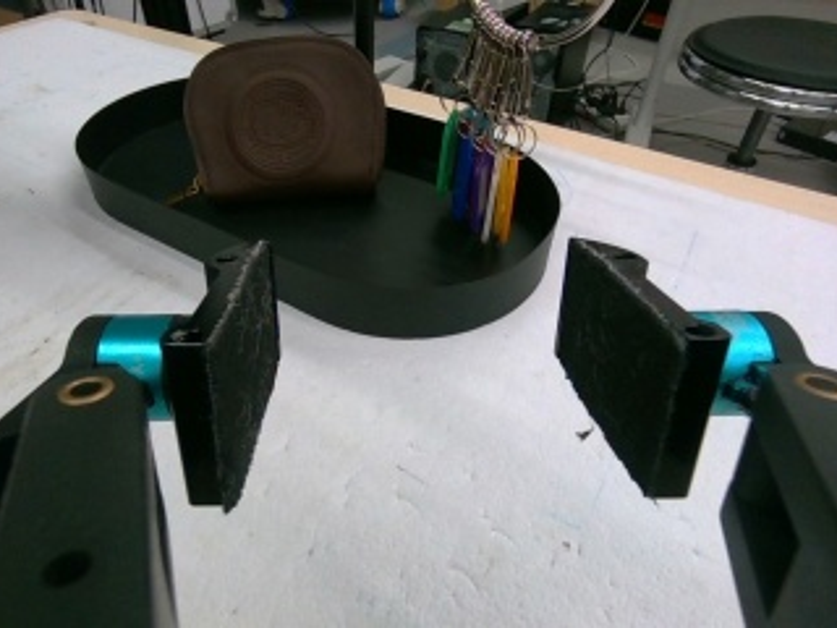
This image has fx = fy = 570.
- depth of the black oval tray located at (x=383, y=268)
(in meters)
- 0.289 meters
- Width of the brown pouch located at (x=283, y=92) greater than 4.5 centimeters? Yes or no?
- Yes
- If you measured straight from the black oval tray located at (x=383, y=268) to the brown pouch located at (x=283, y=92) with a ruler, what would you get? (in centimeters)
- 11.1 centimeters
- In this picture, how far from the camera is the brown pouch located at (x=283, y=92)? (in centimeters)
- 30.6 centimeters
